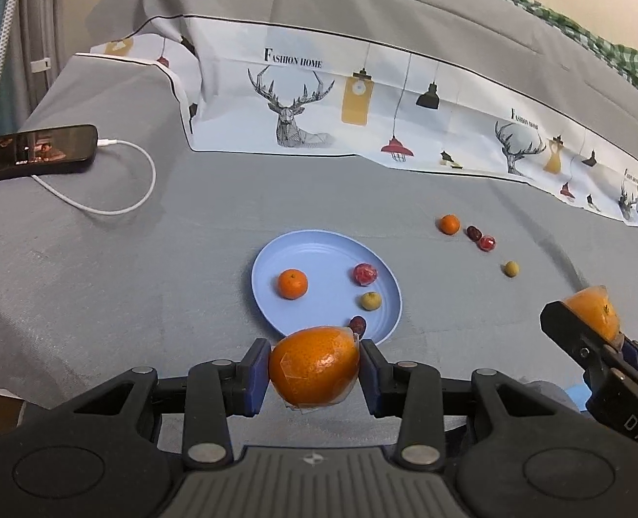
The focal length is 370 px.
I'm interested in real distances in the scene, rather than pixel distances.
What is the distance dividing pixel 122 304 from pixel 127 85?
32.3 centimetres

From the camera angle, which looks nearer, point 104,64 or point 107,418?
point 107,418

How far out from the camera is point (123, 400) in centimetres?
8.1

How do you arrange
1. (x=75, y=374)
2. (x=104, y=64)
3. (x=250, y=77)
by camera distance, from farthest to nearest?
(x=250, y=77) → (x=104, y=64) → (x=75, y=374)

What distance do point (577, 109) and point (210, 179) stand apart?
982mm

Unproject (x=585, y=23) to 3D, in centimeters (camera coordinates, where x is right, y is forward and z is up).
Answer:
(83.5, 71.6, 73.4)

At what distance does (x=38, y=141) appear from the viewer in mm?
287

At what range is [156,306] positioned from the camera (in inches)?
13.83

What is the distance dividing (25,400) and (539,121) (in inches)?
44.54

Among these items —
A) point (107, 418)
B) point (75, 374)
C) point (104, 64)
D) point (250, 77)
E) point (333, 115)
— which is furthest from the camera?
point (333, 115)

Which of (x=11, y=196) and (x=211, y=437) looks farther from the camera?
(x=11, y=196)

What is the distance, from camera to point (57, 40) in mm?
675

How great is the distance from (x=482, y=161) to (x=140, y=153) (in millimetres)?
780

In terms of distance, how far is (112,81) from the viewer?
1.358 ft

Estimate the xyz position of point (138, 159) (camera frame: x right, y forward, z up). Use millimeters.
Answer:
(-210, 376, 116)

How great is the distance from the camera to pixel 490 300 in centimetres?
54.1

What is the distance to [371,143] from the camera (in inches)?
30.10

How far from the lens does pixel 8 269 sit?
0.702 feet

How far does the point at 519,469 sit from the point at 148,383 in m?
0.088

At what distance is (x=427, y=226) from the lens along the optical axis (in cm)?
63.1

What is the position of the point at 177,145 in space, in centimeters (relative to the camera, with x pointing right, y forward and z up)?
(-23.0, 54.1, 18.5)

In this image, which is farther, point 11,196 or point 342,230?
point 342,230

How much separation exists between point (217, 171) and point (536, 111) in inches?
32.01
